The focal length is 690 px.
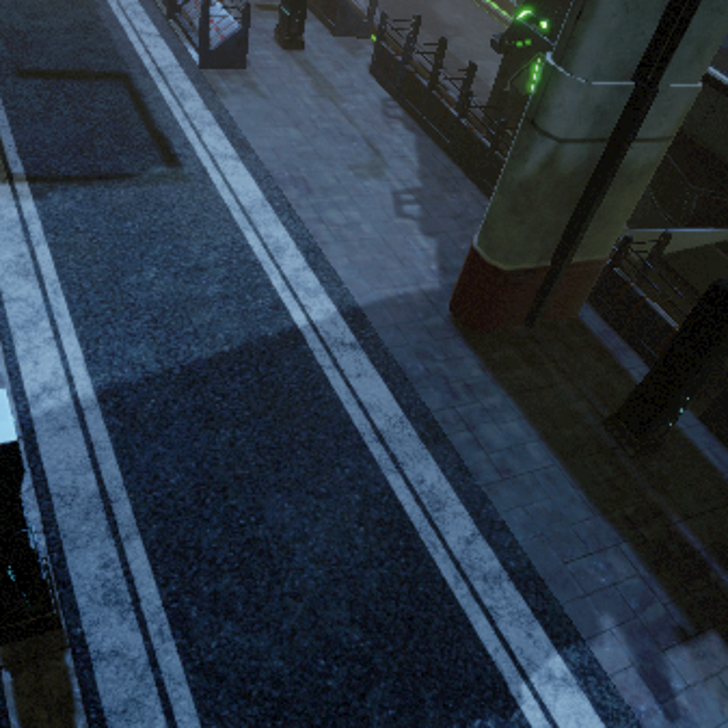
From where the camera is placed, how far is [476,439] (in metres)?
8.75

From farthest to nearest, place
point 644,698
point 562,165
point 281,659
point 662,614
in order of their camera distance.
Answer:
1. point 562,165
2. point 662,614
3. point 644,698
4. point 281,659

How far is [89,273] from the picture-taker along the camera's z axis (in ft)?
31.2

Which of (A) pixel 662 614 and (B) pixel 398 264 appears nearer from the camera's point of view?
(A) pixel 662 614

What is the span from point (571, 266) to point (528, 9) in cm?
673

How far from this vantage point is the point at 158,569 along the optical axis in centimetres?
650

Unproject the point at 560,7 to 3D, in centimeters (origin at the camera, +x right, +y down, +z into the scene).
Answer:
(355, -633, 1337)

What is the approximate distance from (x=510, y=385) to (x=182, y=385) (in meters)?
4.44

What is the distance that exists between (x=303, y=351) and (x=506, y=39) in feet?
29.4

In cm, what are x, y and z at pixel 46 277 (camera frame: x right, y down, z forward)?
(-418, -108, 925)

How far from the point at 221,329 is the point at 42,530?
3619mm

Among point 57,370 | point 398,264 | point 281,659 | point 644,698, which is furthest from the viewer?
point 398,264

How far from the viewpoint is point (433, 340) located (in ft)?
33.0

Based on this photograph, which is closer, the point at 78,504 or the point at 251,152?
the point at 78,504

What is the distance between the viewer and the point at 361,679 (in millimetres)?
6108

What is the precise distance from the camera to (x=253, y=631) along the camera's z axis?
245 inches

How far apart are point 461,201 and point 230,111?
4.77 metres

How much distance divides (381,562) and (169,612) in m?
2.20

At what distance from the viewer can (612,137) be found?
344 inches

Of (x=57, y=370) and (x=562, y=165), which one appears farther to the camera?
(x=562, y=165)

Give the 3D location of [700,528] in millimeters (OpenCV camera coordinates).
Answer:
(4197, 2079, 8456)

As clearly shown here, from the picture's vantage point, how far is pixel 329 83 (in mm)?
15881

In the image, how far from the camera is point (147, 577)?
21.0 feet
